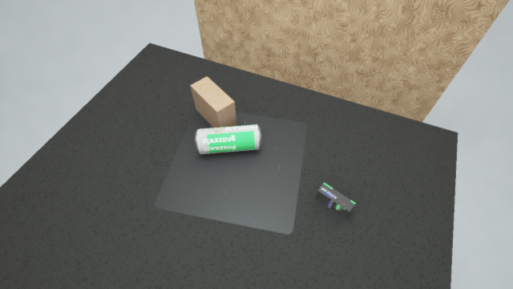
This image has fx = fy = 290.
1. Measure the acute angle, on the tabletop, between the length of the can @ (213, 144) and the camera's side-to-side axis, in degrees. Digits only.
6
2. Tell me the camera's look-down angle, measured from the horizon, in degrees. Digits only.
55
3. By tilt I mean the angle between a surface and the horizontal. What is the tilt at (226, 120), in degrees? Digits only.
90
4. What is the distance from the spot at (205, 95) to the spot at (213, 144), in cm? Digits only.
10.8
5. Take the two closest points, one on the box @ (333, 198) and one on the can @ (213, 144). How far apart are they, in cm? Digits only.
14.8
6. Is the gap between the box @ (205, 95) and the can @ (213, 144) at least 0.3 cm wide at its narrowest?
Yes.
